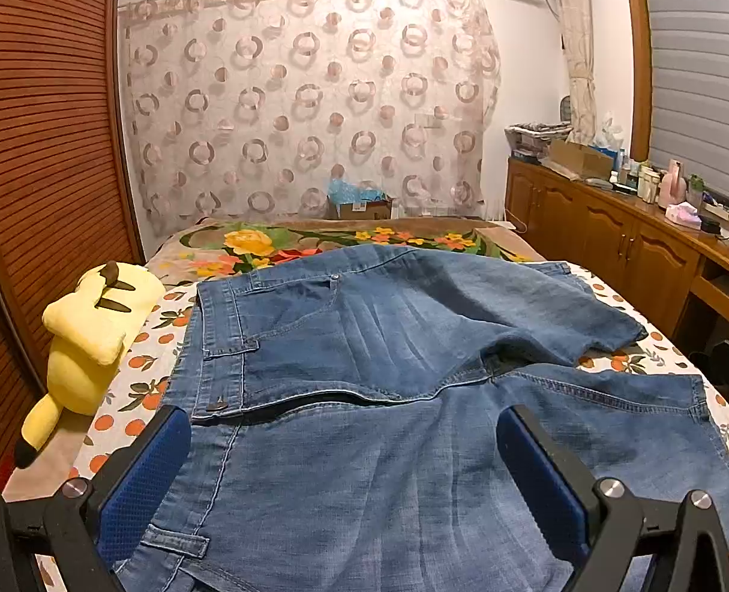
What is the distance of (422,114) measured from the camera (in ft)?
6.585

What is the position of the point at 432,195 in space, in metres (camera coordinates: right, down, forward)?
(0.425, -0.623, 2.241)

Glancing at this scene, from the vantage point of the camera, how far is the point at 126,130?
5.590 feet

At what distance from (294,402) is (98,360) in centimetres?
44.6

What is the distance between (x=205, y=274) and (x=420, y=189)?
156.0cm

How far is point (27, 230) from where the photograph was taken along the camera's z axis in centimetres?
58.3

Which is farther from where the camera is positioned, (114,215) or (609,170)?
(609,170)

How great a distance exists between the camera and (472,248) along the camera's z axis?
4.451 feet

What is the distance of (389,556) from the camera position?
16.0 centimetres

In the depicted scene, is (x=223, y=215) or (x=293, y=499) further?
(x=223, y=215)

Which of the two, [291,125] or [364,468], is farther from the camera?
[291,125]

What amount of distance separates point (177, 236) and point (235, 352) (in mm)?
1207

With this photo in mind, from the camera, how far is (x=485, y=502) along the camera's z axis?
193 mm

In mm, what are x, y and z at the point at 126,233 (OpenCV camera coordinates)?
(-841, -232, 1117)

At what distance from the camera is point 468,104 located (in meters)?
1.990

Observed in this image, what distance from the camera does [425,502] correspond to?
0.187 m

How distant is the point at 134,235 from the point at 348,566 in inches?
54.28

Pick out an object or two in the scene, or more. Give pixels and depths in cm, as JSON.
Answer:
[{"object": "bed", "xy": [142, 385], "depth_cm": 30.6}, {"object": "curtain", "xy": [310, 103], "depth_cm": 189.3}, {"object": "yellow plush toy", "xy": [94, 331], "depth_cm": 50.8}]
